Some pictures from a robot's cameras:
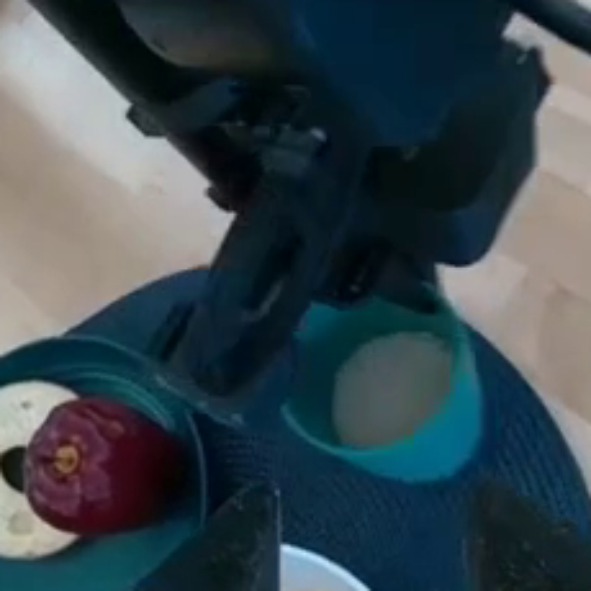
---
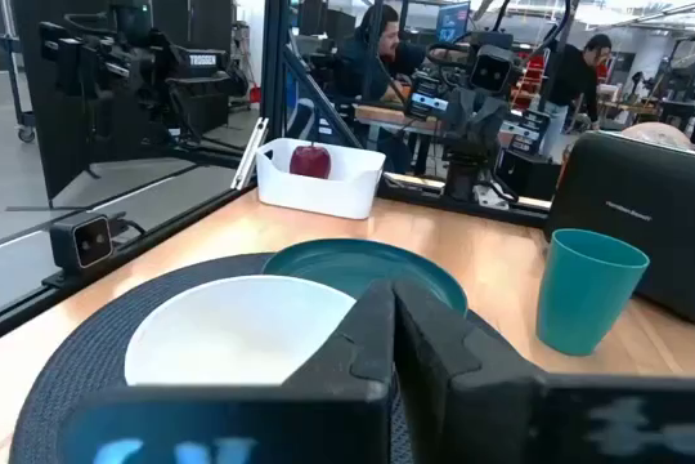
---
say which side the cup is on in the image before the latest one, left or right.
right
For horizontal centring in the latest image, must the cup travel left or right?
left
